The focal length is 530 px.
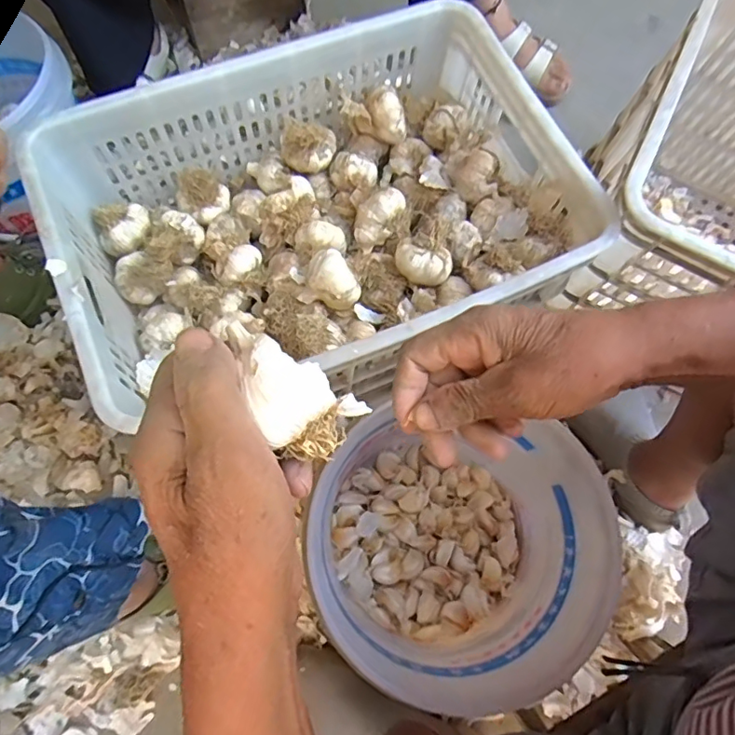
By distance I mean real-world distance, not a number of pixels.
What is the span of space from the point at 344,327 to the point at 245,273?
0.136 meters

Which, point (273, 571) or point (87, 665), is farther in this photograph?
point (87, 665)

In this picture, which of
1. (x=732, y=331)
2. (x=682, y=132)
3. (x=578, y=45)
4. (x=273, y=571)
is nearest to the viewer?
(x=273, y=571)

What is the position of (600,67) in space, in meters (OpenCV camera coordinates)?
(0.488, -0.630, 1.109)

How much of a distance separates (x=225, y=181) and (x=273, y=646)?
63.6cm

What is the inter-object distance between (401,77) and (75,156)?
0.407 metres

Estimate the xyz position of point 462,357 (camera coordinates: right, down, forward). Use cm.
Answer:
(5.2, -0.6, 29.2)

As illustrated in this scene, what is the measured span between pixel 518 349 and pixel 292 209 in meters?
0.440

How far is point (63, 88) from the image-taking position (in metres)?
0.694

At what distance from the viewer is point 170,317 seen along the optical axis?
0.618 metres

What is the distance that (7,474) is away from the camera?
2.303 feet

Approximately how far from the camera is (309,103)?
0.661 m

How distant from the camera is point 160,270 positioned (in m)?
0.631

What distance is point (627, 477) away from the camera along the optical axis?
2.230 ft

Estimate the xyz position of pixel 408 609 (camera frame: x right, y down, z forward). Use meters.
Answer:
(0.045, 0.265, 0.592)

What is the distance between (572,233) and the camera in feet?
1.903

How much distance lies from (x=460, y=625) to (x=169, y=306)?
1.644 feet

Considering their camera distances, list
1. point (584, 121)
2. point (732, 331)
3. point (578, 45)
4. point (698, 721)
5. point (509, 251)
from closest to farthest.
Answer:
1. point (732, 331)
2. point (698, 721)
3. point (509, 251)
4. point (584, 121)
5. point (578, 45)

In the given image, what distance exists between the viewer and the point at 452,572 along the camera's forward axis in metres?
0.618

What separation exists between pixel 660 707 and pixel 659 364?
26.3 centimetres

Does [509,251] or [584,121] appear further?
[584,121]

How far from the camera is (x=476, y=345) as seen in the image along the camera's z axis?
0.284 metres
